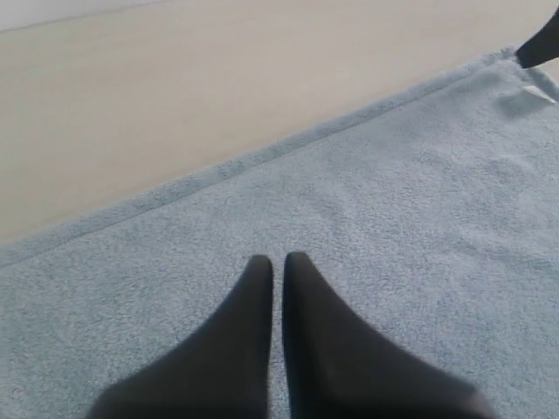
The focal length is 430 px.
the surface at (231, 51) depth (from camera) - 0.44 meters
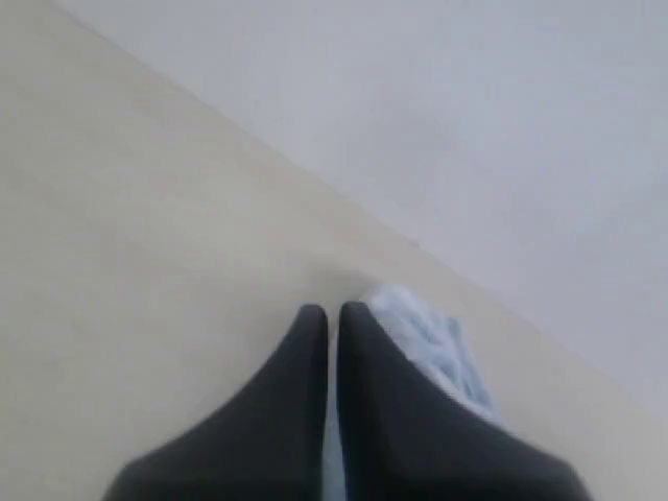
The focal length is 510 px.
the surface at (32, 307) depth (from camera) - 0.30 meters
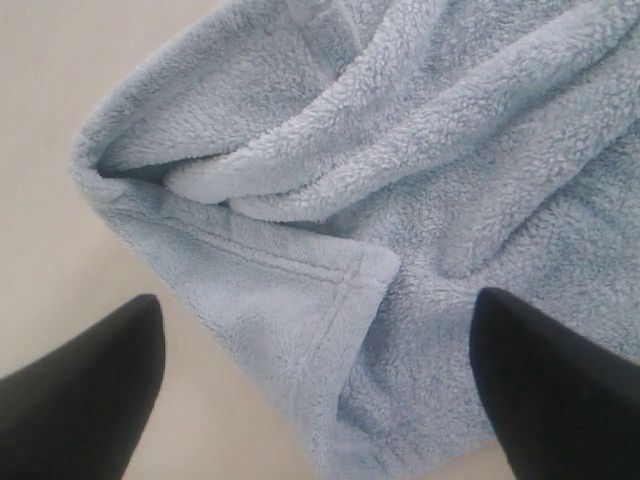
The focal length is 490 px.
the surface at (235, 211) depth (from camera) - 0.27 meters
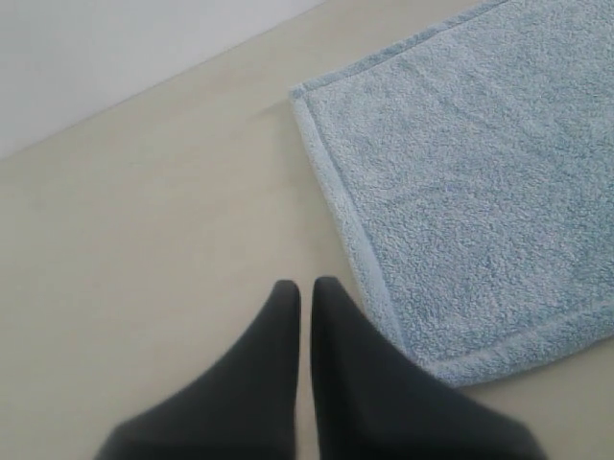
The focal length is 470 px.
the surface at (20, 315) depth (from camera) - 0.46 meters
